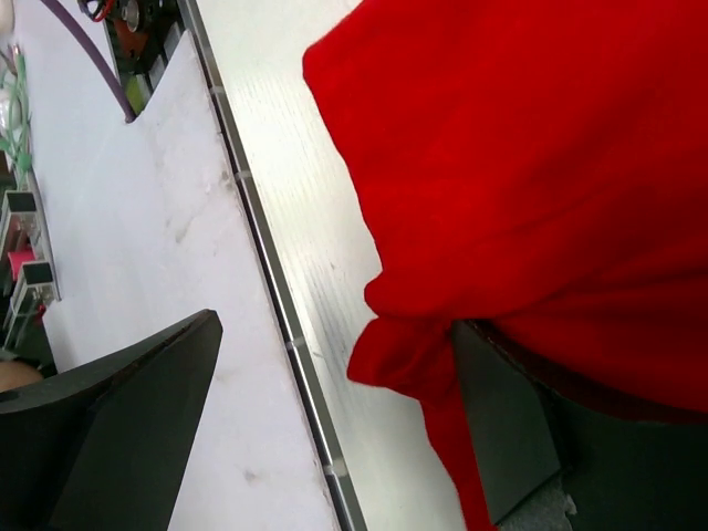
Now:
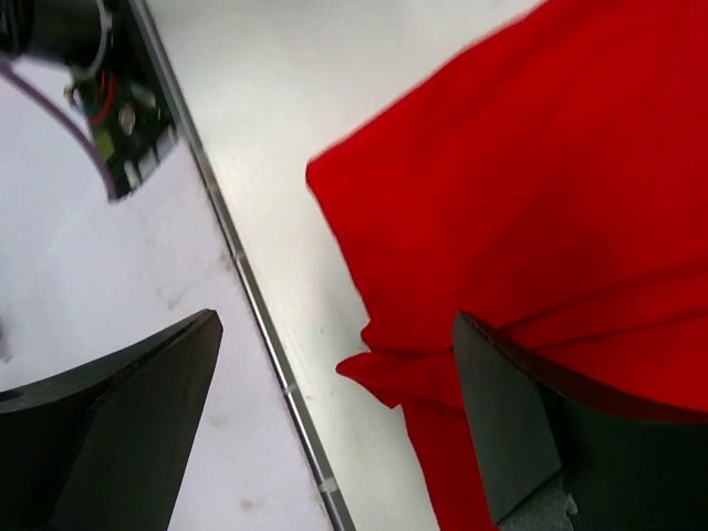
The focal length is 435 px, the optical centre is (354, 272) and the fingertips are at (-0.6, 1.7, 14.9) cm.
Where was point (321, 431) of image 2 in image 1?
[329, 400]
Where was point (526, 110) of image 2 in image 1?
out of view
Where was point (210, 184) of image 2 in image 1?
[216, 85]
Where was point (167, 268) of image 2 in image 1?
[174, 194]
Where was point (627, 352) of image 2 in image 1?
out of view
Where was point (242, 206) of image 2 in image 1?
[246, 110]
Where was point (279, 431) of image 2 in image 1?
[281, 395]
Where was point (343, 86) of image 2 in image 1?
out of view
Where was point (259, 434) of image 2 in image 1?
[262, 395]
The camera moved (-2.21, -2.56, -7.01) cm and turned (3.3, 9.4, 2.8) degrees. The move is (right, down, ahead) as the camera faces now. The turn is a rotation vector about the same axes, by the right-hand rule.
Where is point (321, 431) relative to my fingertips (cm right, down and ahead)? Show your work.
In image 1: (329, 400)
Lens distortion: small
With the camera's turn undone = (329, 400) rotated by (-3.3, -9.4, -2.8) degrees = (262, 434)
Parallax in x = 262 - 321 = -59 px
Pixels from centre = 262 - 354 = -92 px
Depth = (focal length * move right - pixels from centre * move ahead) / parallax = (435 * (-2.21) - (-92) * (-7.01)) / (-59) = (-961.35 - 644.92) / (-59) = -1606.27 / (-59) = 27.2 cm
Right of the camera = (x - centre x) * depth / focal length = (321 - 354) * 27.2 / 435 = -2.1 cm
Down from the camera = (y - centre y) * depth / focal length = (431 - 272) * 27.2 / 435 = 9.9 cm
Offset = (right, down, depth) - fingertips = (-2.1, 9.9, 27.2) - (-0.6, 1.7, 14.9) = (-1.5, 8.2, 12.3) cm
Between the fingers? no
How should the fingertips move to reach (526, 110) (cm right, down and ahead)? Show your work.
In image 1: out of view, so can't triangulate
Depth by eye ~ 18.0 cm
Right of the camera = (x - centre x) * depth / focal length = (526 - 354) * 18.0 / 435 = 7.1 cm
Down from the camera = (y - centre y) * depth / focal length = (110 - 272) * 18.0 / 435 = -6.7 cm
Offset = (right, down, depth) - fingertips = (7.1, -6.7, 18.0) - (-0.6, 1.7, 14.9) = (7.7, -8.4, 3.1) cm
Between the fingers? no
